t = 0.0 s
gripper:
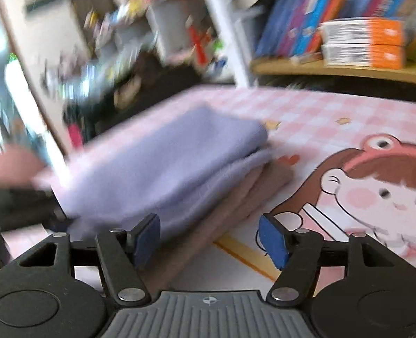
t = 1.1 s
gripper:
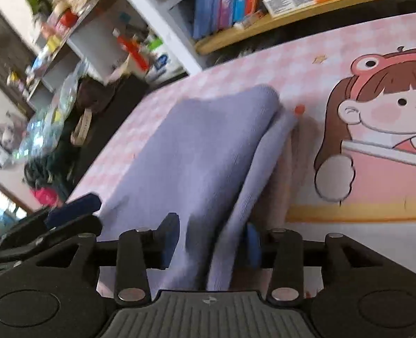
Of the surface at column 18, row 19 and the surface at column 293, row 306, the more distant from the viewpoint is the surface at column 18, row 19.
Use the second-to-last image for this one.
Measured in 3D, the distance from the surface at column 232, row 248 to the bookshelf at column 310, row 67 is 381 millimetres.
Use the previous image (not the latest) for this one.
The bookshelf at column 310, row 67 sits 433 millimetres from the camera.
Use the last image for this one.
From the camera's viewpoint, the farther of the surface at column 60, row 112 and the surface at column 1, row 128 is the surface at column 1, row 128.
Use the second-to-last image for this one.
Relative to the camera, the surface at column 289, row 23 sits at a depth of 475 millimetres.
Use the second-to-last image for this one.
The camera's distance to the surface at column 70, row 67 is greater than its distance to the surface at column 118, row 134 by 1663 millimetres.
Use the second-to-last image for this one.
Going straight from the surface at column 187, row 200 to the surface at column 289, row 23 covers 467 millimetres.
